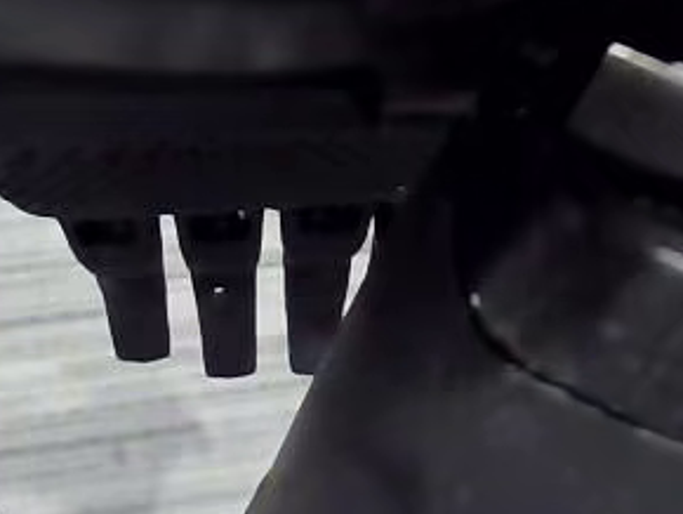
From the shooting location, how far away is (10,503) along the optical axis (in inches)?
24.07

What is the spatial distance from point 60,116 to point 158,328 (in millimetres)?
97

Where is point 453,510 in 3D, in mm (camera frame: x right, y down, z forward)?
(12, 26, 72)

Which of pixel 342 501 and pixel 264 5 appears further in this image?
pixel 342 501

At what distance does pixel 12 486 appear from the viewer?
62.1 cm

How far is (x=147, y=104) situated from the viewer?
64 mm

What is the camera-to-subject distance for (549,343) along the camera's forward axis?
0.064m

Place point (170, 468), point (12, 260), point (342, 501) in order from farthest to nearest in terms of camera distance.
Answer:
point (12, 260), point (170, 468), point (342, 501)

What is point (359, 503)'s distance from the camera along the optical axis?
77mm

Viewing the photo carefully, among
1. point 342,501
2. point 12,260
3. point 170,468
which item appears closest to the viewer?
point 342,501

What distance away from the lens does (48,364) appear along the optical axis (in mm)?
704

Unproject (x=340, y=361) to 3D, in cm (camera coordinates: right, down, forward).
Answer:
(0.0, 1.2, 8.1)

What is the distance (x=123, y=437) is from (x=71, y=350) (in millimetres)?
116

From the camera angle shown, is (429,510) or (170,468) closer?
(429,510)

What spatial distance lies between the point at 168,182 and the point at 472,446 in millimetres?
42

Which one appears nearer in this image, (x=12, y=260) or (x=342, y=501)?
(x=342, y=501)

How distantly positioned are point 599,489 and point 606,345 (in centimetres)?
1.6

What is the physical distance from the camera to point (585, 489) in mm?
68

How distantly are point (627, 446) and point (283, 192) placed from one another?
0.043 m

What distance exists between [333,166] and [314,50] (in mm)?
16

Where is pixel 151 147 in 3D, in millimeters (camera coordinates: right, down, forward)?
(-18, -10, 70)

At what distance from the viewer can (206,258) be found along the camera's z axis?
125 millimetres

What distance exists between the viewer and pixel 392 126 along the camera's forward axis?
0.068 metres
